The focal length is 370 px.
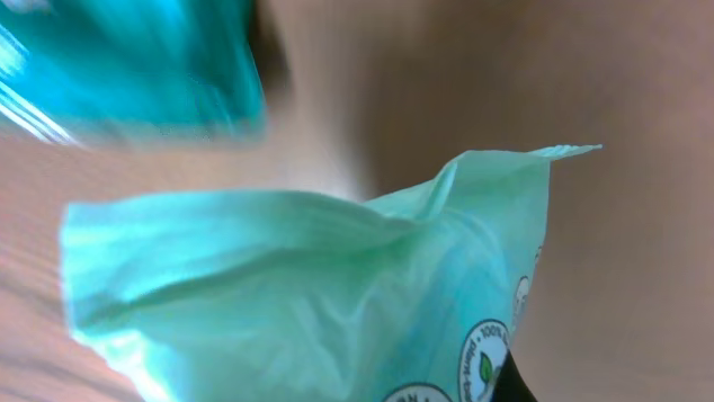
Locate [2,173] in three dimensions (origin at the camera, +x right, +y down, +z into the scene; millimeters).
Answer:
(-210, -16, 216)

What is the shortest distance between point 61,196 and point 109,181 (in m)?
0.033

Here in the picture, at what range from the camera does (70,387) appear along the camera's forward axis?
8.92 inches

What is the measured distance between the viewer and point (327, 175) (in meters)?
0.197

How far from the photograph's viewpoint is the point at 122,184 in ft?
0.685

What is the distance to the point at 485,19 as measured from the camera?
0.181 meters

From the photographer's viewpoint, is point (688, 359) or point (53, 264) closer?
point (688, 359)

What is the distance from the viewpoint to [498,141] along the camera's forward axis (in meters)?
0.186

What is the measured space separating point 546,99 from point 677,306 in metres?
0.127

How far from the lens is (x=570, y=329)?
19.3 cm

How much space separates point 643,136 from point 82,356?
33.9 cm

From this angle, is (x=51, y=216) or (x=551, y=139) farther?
(x=51, y=216)

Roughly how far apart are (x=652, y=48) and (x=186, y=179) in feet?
0.817

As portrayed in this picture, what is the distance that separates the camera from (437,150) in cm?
19.0

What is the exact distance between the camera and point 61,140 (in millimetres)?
210

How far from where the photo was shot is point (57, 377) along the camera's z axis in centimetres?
22.7

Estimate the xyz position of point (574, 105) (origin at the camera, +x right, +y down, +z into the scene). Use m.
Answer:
(0.109, -0.048, 0.181)

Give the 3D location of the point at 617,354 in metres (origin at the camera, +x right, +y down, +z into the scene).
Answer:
(0.139, 0.082, 0.191)

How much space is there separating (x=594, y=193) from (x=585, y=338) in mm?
78

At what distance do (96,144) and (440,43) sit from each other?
19.9 centimetres
